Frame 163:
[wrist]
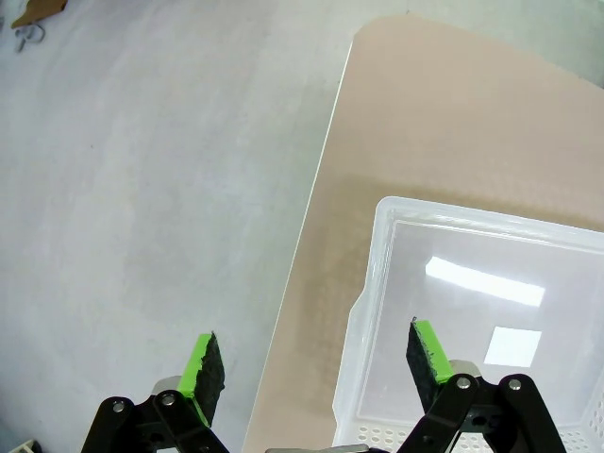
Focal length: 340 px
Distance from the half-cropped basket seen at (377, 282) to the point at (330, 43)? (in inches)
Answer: 45.6 in
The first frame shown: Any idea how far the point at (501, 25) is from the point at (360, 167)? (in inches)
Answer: 47.7 in
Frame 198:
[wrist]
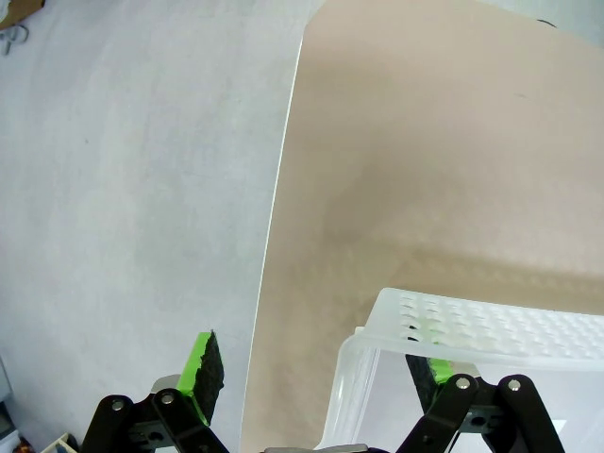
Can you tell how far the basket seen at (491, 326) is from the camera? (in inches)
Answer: 5.0 in
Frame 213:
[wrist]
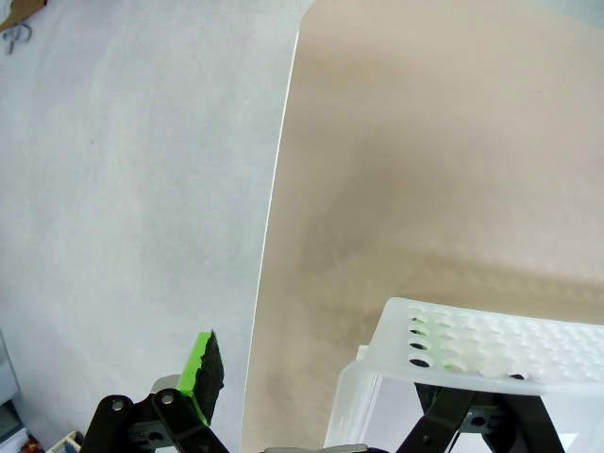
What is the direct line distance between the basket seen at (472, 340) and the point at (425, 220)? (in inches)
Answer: 2.3 in
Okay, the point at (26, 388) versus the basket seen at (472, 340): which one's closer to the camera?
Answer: the basket seen at (472, 340)
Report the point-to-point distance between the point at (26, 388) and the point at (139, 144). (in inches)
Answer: 118.9 in
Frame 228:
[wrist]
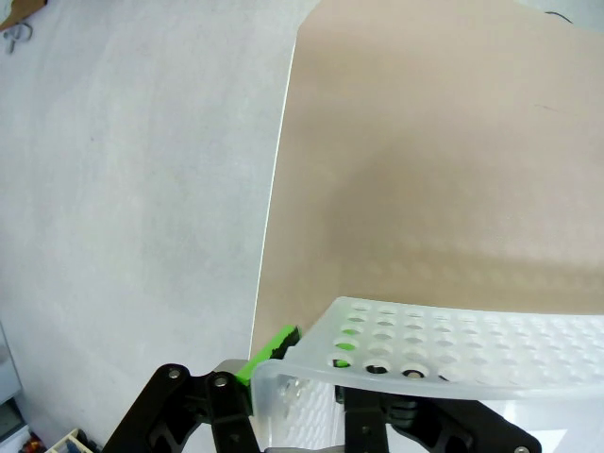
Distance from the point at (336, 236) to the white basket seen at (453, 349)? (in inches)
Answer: 2.9 in
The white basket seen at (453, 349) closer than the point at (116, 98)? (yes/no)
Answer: yes
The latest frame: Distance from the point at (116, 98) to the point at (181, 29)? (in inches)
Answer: 16.6 in
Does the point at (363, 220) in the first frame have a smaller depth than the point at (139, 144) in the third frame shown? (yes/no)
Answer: yes
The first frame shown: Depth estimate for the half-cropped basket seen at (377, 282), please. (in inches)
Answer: 7.8 in
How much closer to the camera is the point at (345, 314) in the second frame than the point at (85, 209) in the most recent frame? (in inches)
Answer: 49.1 in
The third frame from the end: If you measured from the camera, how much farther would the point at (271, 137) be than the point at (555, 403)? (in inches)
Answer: 36.6 in
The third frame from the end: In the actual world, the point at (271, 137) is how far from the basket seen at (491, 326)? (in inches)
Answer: 40.9 in
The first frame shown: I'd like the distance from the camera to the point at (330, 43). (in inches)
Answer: 43.8 in
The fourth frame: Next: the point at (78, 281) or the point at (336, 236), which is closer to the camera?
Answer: the point at (336, 236)
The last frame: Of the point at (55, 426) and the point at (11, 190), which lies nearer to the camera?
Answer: the point at (11, 190)
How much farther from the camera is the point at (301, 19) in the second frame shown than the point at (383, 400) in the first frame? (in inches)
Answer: 27.6 in
